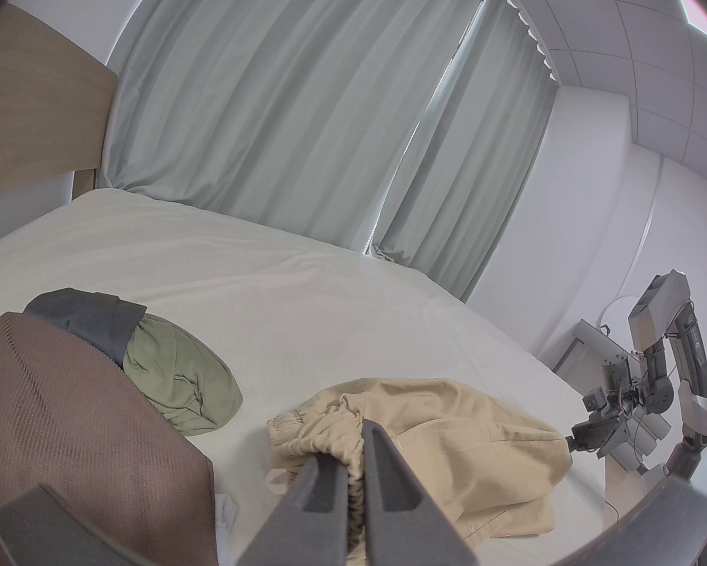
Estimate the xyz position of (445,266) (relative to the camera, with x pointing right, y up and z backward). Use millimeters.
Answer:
(744, 139, -1790)

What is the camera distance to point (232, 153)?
2.790ft

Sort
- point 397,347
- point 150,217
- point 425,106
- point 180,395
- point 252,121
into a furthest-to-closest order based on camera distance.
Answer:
point 425,106
point 252,121
point 150,217
point 397,347
point 180,395

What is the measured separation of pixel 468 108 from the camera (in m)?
1.189

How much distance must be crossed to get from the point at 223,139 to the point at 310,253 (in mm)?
623

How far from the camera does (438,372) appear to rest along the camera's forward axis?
428 mm

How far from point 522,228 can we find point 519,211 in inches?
6.75

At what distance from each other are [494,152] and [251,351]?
2.039 m

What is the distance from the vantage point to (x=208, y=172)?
0.818 meters

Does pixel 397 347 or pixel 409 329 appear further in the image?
pixel 409 329

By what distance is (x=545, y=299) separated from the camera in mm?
1645

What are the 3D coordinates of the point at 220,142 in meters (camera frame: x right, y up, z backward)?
(-0.546, 0.595, -0.790)

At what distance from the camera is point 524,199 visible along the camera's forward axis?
1.812 m

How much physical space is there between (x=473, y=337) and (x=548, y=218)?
179.1cm

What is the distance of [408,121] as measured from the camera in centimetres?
112.7

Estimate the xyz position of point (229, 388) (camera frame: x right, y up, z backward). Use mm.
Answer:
(-123, -102, -193)

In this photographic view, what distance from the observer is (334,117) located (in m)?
0.965

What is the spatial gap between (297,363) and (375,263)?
97.6cm

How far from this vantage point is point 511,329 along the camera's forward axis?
182.4 centimetres

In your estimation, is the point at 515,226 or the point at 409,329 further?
the point at 515,226

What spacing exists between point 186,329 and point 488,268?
2369 millimetres

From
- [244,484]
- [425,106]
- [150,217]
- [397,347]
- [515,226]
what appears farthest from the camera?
[515,226]

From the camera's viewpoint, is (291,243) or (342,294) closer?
(342,294)
